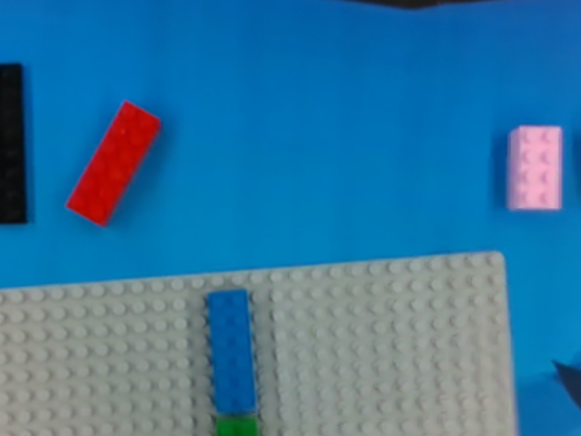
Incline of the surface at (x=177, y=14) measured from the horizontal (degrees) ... 0 deg
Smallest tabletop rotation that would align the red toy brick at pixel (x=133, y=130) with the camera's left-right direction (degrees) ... 61 deg
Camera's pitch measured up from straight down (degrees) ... 7 deg
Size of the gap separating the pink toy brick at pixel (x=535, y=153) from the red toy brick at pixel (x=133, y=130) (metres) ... 0.14 m
